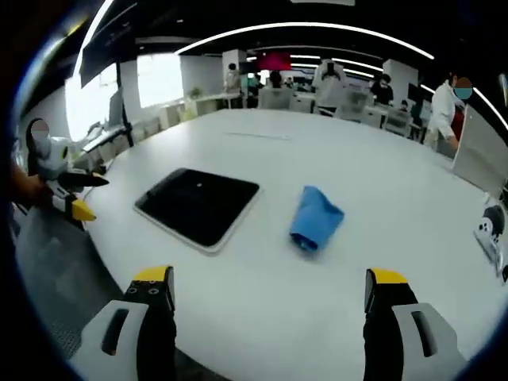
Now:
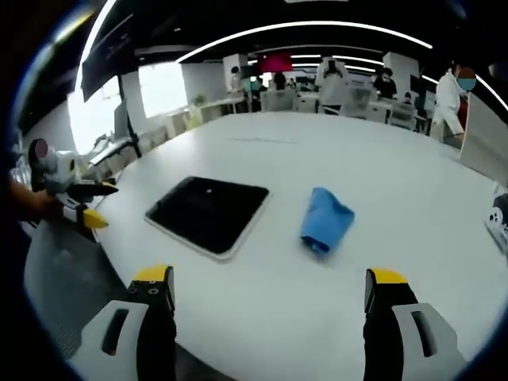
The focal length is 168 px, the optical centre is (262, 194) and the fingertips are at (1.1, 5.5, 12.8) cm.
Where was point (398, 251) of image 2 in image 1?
[389, 252]
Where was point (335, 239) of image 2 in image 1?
[324, 237]
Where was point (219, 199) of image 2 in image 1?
[209, 193]
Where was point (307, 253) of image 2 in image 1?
[296, 250]
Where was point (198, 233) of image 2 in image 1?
[187, 225]
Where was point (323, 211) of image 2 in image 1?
[313, 208]
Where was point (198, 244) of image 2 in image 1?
[187, 236]
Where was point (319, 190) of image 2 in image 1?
[310, 189]
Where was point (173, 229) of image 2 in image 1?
[162, 220]
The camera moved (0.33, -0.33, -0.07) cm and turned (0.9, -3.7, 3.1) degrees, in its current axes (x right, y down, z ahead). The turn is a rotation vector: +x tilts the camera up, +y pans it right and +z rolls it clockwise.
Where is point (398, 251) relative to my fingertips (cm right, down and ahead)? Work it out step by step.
Match in image 1: (389, 252)
Lens distortion: too large to triangulate
Depth by eye ≈ 17.1 cm
Right of the camera ≈ 19.5 cm
Down from the camera ≈ 8.1 cm
Offset = (right, down, depth) − fingertips = (19.5, 8.1, 17.1) − (1.1, 5.5, 12.8) = (18.4, 2.6, 4.3) cm
If I closed now, would that point be between the fingertips? no
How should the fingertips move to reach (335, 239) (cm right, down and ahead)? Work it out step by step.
Match in image 1: (324, 237)
Lens distortion: small
With the camera's turn undone = (324, 237) rotated by (-0.9, 3.7, -3.1) degrees = (339, 237)
Parallax in x = 339 − 335 = 4 px, too small to triangulate
Depth by eye ≈ 18.1 cm
Right of the camera ≈ 8.6 cm
Down from the camera ≈ 5.3 cm
Offset = (right, down, depth) − fingertips = (8.6, 5.3, 18.1) − (1.1, 5.5, 12.8) = (7.5, -0.2, 5.3) cm
If I closed now, would that point be between the fingertips? no
